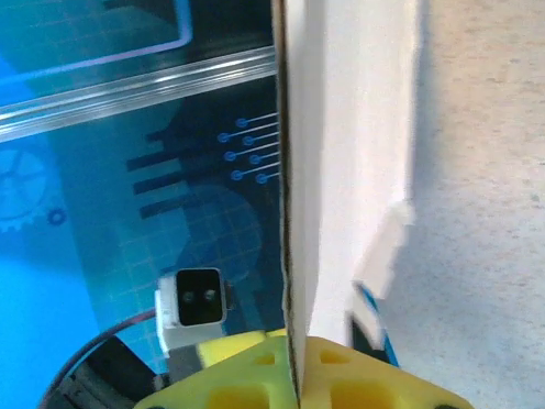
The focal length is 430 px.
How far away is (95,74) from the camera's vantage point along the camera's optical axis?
2.322 feet

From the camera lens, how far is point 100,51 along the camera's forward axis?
2.173 feet

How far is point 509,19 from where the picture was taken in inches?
10.18

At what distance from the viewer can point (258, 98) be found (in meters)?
0.796

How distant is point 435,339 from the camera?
48.8 cm

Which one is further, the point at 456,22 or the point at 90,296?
the point at 90,296

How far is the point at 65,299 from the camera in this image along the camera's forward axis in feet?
2.207

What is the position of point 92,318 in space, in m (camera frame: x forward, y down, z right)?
(0.669, 0.174, -0.274)

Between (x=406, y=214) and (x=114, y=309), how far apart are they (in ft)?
1.532

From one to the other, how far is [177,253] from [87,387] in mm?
383

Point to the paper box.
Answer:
[342,131]

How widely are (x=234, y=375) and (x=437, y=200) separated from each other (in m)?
0.364

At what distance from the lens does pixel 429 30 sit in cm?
33.7

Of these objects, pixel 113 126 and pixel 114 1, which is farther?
pixel 113 126

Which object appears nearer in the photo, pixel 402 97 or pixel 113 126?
pixel 402 97

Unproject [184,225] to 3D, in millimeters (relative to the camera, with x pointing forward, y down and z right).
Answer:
(720, 35, -145)

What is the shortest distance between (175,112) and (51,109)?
0.200m

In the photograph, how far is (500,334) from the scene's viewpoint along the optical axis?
36.4 cm
